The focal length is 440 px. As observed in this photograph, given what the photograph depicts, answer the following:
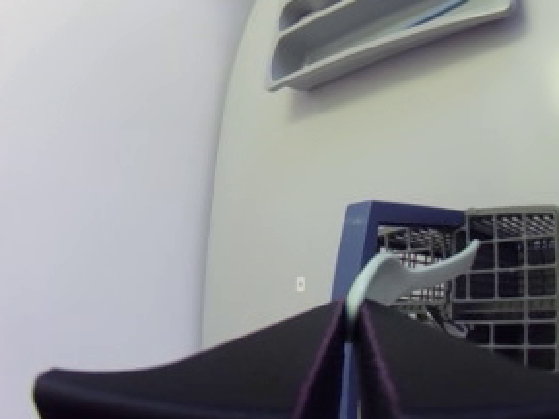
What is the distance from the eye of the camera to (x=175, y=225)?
2.517 ft

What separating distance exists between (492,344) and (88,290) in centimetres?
61.5

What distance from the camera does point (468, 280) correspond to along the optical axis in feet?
0.792

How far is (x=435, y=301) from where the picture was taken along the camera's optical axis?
0.254m

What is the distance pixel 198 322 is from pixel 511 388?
762 millimetres

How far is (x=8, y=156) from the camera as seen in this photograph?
601 millimetres

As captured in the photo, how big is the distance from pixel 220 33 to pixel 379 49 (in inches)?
20.07

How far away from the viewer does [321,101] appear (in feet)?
1.926

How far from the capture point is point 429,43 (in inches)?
17.73

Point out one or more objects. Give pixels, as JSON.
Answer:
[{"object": "pale utensil", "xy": [398, 270]}]

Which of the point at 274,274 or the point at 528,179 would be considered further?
the point at 274,274

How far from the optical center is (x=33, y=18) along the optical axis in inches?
24.80

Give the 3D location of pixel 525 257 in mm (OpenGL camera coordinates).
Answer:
(135, -28, -216)

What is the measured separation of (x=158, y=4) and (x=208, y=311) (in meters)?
0.587

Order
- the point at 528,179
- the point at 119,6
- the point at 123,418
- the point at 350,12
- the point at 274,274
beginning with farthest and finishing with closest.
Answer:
the point at 119,6
the point at 274,274
the point at 350,12
the point at 528,179
the point at 123,418

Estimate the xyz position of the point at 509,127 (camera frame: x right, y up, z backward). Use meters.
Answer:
(0.208, 0.076, -0.357)

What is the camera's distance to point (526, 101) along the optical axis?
0.345m

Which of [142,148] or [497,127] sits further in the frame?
[142,148]
